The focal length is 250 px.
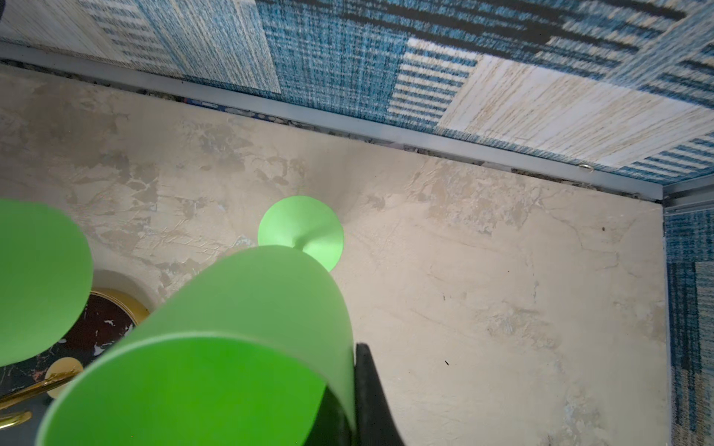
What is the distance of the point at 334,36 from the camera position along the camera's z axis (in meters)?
0.24

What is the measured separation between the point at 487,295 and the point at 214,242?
1.063ft

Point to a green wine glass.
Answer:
(248, 309)

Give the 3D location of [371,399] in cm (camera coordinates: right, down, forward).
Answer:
(0.5, 4.5, 6.8)

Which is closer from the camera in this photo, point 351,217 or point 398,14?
point 398,14

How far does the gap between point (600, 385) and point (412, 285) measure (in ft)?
0.79

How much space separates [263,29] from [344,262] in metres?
0.24

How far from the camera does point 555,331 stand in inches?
11.63

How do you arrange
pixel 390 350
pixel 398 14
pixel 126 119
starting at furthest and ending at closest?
pixel 126 119 → pixel 390 350 → pixel 398 14

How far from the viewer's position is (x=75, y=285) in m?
0.13

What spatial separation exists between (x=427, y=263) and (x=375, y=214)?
8.2cm

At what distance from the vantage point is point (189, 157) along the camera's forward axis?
304 millimetres

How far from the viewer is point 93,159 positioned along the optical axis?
29.7 cm

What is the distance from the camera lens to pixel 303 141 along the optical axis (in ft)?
1.04

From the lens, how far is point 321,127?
334 mm

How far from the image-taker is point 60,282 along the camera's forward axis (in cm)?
12.4

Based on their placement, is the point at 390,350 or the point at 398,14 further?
the point at 390,350

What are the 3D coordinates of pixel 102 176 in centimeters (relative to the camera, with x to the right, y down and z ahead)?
(-29.4, -4.8, 29.4)
